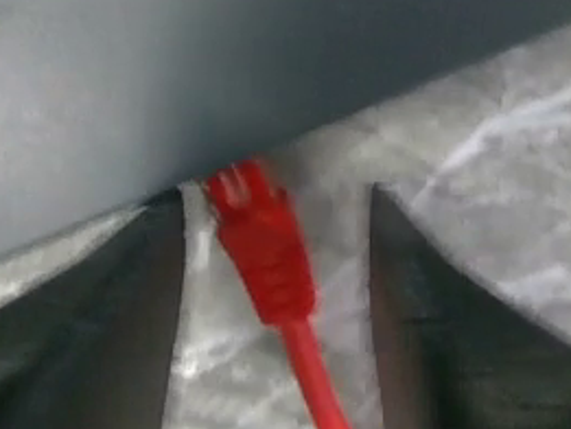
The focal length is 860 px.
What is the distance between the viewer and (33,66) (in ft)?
0.425

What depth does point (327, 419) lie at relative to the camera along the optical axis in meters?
0.175

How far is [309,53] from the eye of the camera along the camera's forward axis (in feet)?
0.423

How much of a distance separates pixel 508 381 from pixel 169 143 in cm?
7.6

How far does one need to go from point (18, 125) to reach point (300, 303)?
2.40 inches

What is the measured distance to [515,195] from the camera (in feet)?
0.534

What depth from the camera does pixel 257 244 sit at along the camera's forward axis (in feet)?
0.516

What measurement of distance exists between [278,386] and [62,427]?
10.1cm

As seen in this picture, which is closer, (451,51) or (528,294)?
(451,51)

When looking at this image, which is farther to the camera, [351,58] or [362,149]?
[362,149]

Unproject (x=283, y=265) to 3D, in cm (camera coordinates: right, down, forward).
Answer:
(0.0, 0.9, 15.9)

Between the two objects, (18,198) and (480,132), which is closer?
(18,198)

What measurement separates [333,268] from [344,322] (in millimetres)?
12

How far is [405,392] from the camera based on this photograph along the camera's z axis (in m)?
0.090

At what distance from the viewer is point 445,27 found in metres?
0.128

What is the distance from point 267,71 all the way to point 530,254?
69 mm

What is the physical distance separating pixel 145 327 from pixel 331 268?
2.35 inches

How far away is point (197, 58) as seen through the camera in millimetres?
129

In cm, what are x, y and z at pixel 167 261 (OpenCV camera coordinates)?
(-1.7, 0.7, 12.9)

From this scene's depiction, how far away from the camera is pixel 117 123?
0.133 meters

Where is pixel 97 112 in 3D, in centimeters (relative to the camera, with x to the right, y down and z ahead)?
(-2.9, -1.6, 13.2)
